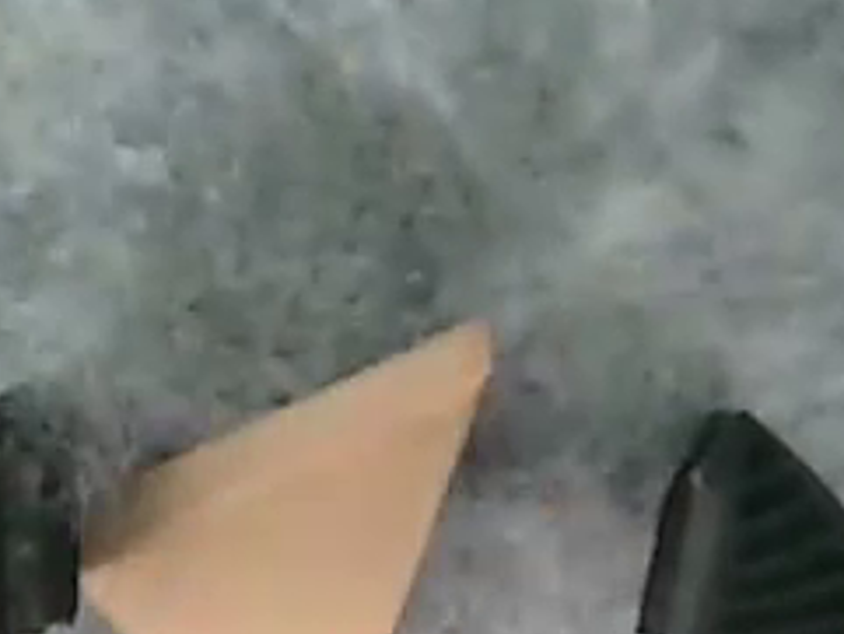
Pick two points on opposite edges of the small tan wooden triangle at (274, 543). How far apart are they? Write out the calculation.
Real size ≈ 2.3 cm
Opposite edges: (130, 489), (408, 595)
Size in pixels = √((408 - 130)² + (595 - 489)²) = 298 px
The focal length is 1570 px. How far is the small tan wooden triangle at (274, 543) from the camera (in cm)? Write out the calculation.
Distance = focal length · real size / size in pixels = 1570 · 2.3 / 298 = 12.1 cm
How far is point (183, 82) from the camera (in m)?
0.111
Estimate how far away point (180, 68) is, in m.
0.111
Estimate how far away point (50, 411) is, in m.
0.122
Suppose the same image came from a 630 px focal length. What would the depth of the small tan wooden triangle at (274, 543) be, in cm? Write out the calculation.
Distance = focal length · real size / size in pixels = 630 · 2.3 / 298 = 4.9 cm
